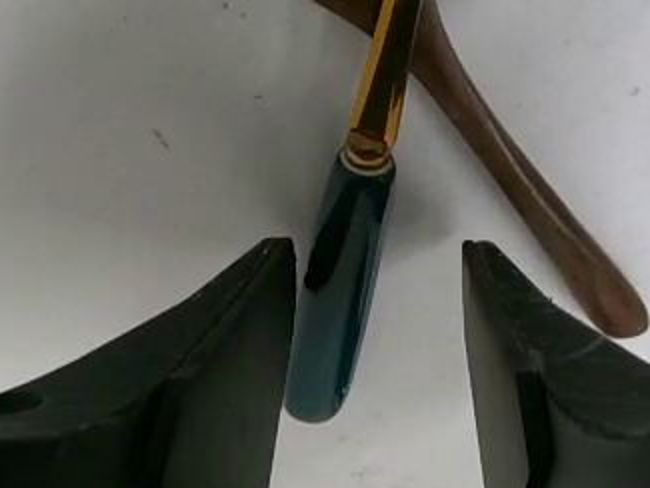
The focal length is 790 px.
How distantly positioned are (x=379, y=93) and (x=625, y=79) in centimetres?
4.5

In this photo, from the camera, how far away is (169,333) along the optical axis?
0.331 feet

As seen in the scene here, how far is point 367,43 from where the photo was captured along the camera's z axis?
12.3cm

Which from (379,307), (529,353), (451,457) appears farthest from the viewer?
(451,457)

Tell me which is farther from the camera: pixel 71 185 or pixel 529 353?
pixel 71 185

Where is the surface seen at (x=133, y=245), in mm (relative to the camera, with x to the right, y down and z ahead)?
(-37, 0, 157)

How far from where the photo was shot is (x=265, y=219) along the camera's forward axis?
152 mm

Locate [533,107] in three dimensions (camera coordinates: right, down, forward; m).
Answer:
(0.037, -0.024, 0.133)

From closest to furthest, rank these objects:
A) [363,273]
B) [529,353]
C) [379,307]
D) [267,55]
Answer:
[529,353] < [267,55] < [363,273] < [379,307]

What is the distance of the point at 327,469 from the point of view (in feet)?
0.740

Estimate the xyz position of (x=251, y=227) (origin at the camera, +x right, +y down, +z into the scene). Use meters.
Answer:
(-0.014, -0.004, 0.154)

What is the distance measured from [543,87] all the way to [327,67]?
3.7 centimetres

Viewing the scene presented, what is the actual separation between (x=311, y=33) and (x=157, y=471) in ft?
0.238

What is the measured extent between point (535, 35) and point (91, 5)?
0.069 m

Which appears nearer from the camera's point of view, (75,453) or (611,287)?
(75,453)

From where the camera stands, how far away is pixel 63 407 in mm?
77

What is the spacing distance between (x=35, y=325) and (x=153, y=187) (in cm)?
5.0

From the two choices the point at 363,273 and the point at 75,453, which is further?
the point at 363,273

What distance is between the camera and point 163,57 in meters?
0.125

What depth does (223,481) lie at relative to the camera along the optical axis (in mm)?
99

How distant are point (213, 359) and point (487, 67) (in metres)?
0.067

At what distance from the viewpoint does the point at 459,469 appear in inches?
9.03

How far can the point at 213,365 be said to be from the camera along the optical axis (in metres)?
0.093
